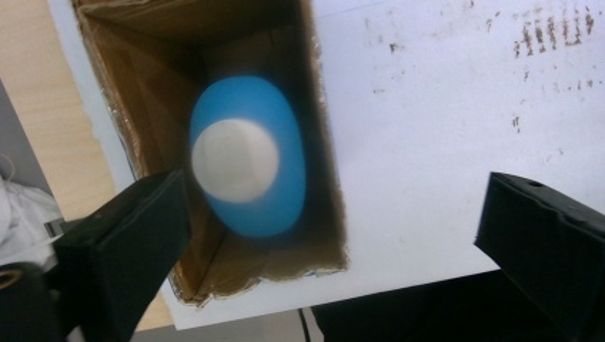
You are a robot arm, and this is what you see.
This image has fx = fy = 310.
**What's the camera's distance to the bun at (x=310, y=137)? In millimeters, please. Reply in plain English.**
I'd need a view that shows the bun, and this one doesn't.

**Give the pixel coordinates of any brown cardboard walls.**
(x=130, y=107)

